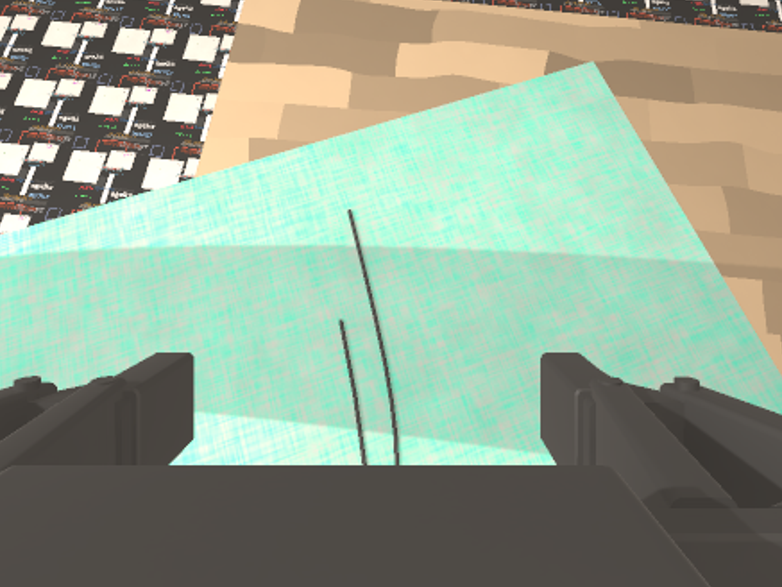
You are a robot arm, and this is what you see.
Question: Is 20 centimeters more than the distance from the fingertips to point (271, 271)? Yes or no?
Answer: No

Question: How much more forward travel do the fingers need to be level with point (487, 124)? Reply in plain English.
Answer: 37.0 centimeters along the approach axis.

Question: How far ahead, along the approach direction, is point (199, 190) from the gripper fingers? Reply in plain English.
Answer: Point (199, 190) is 33.5 centimeters ahead.

Question: For the gripper to line up with point (199, 190), what vertical move in the gripper's own frame is needed? Reply in plain English.
Answer: Nudge it 6.5 centimeters up.

Question: Estimate how far point (199, 190) sits to the left or right of the gripper tips. Reply in plain English.
Answer: I'd say 17.1 centimeters to the left.

Question: Lateral shift needed to align the end effector with point (487, 124)? Reply in plain English.
Answer: Estimate: 8.5 centimeters to the right.

